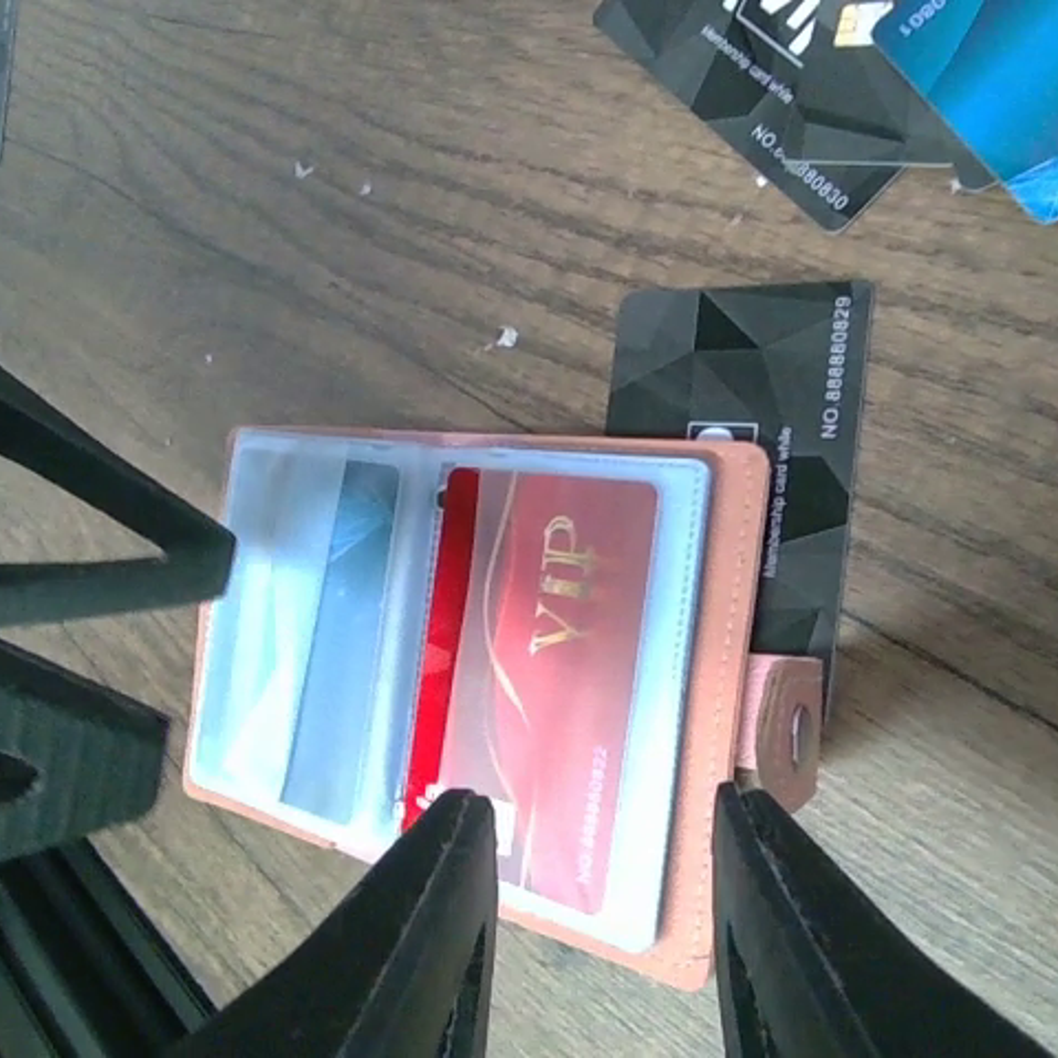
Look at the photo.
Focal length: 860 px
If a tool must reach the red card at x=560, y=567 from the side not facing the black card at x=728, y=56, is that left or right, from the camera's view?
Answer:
Left.
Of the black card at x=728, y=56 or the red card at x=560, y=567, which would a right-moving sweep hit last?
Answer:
The black card.
